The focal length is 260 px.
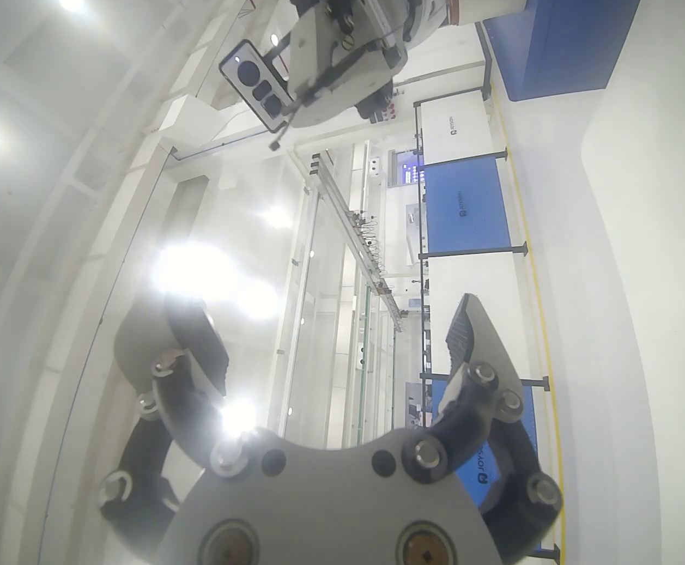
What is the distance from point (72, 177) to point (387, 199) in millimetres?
5659

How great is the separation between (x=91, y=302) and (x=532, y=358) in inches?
238.82

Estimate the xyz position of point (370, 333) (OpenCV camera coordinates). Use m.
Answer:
(0.700, 1.249, 6.487)

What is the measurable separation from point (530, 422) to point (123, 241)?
626.6 cm

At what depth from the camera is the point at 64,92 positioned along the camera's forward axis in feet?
11.177

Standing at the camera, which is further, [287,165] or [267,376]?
[287,165]

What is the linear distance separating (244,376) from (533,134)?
5053 mm

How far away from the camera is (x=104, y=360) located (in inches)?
153.22

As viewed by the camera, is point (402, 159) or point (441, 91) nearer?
point (441, 91)

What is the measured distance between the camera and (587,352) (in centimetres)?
182.9

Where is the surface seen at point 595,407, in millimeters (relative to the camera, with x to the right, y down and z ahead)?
(1722, 853, 1700)

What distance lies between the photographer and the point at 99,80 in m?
3.790

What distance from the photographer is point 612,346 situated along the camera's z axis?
155.0cm

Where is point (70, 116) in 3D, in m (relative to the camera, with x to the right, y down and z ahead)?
(-4.310, -2.625, 3.579)

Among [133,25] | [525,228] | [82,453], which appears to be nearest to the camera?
[525,228]

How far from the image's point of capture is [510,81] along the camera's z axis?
64.1 cm

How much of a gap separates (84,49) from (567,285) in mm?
7096

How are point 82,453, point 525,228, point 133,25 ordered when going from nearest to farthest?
point 525,228, point 82,453, point 133,25

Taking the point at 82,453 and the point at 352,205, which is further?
the point at 352,205

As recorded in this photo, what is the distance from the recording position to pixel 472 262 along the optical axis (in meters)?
3.147

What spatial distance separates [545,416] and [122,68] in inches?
309.10

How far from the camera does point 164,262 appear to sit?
4832mm

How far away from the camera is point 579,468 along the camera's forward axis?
1852mm
